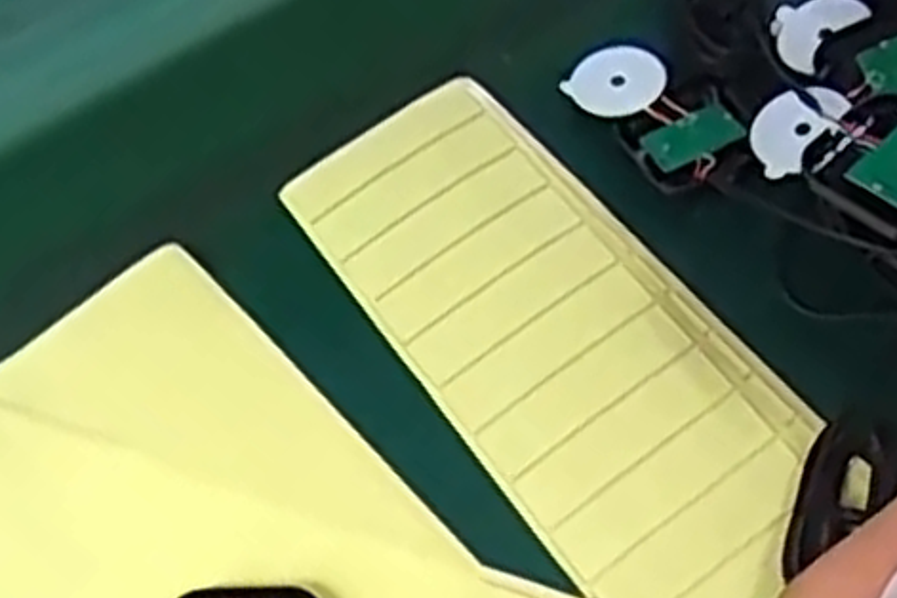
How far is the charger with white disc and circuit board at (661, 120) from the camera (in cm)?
53.9
